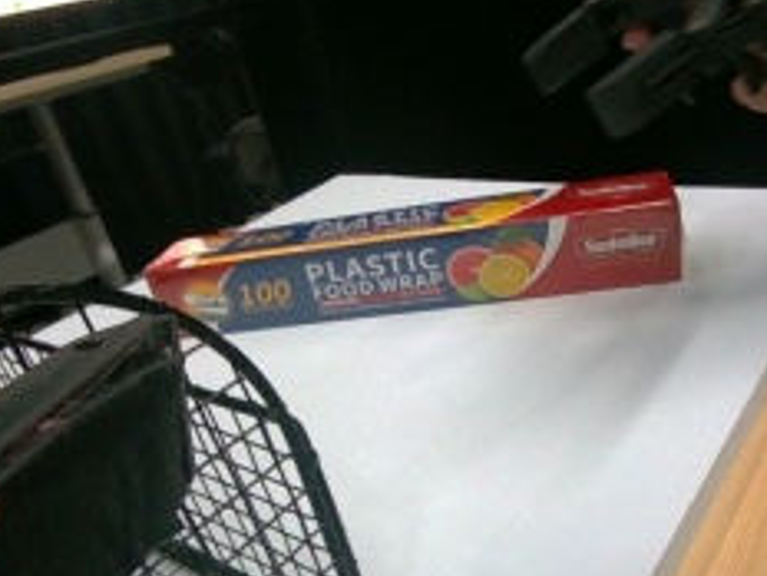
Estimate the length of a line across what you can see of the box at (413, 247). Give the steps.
Real span ≈ 6.9 cm
Opposite edges: (408, 205), (422, 310)
Span in the image = √((422 - 408)² + (310 - 205)²) = 106 px
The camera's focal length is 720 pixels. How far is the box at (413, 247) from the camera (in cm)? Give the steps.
Depth = focal length × real span / span in the image = 720 × 6.9 / 106 = 46.9 cm
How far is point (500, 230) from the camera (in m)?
0.43
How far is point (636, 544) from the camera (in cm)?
26.4
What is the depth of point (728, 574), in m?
0.26
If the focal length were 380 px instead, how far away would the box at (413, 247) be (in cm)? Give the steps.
Depth = focal length × real span / span in the image = 380 × 6.9 / 106 = 24.7 cm
